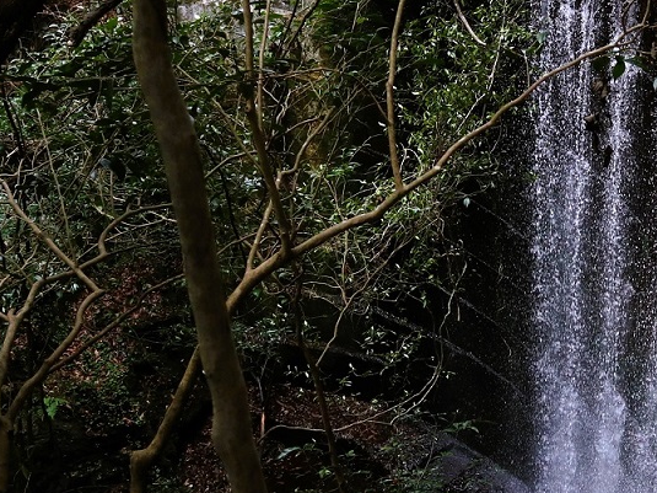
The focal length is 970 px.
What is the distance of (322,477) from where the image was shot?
8.37 metres

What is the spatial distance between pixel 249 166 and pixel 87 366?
2556 mm

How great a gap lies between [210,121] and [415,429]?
5.64 meters

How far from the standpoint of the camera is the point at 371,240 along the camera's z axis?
683cm

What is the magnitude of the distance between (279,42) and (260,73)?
66.1 inches

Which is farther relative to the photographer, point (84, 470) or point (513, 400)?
point (513, 400)

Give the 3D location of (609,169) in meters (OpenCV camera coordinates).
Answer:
(2.31, -0.63, 7.72)

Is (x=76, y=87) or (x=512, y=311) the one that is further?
(x=512, y=311)

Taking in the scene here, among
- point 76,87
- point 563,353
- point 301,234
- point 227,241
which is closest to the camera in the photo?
point 76,87

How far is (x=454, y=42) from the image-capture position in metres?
7.11

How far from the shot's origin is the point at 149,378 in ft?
26.9

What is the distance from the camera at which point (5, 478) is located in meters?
2.86

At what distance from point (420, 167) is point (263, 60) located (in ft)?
12.7

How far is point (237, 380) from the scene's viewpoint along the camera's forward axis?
60.0 inches

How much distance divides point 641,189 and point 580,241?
1.18 meters

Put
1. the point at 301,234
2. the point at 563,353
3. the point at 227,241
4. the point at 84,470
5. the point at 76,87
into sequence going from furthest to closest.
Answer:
the point at 563,353 > the point at 84,470 > the point at 301,234 > the point at 227,241 > the point at 76,87

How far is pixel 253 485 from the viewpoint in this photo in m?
1.56

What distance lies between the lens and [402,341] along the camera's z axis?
27.7ft

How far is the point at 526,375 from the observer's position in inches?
377

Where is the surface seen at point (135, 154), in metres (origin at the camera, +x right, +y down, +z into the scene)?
(-1.06, -0.52, 5.47)

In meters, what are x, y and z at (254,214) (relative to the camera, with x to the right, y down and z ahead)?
(-0.42, -0.19, 5.72)

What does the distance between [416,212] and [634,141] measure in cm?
183

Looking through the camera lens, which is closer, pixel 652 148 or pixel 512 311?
pixel 652 148
